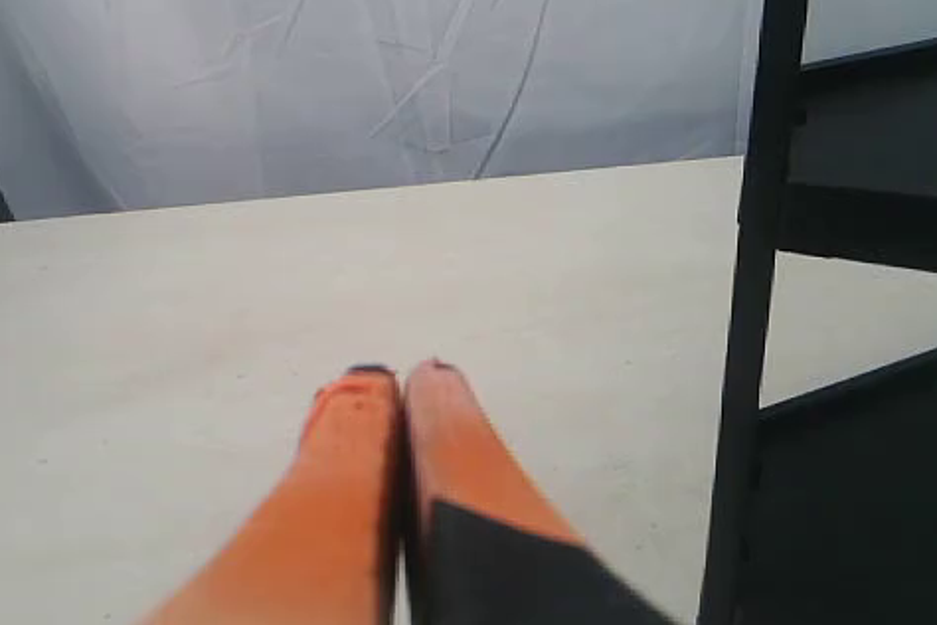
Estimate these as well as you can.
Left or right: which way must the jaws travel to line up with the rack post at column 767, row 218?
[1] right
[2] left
[1] right
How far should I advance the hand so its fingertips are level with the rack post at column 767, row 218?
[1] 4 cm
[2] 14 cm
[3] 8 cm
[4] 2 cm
[2] 14 cm
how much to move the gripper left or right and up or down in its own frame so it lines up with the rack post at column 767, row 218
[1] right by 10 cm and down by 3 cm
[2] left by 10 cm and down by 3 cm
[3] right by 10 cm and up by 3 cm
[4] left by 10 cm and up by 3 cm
[1] right by 10 cm and down by 3 cm
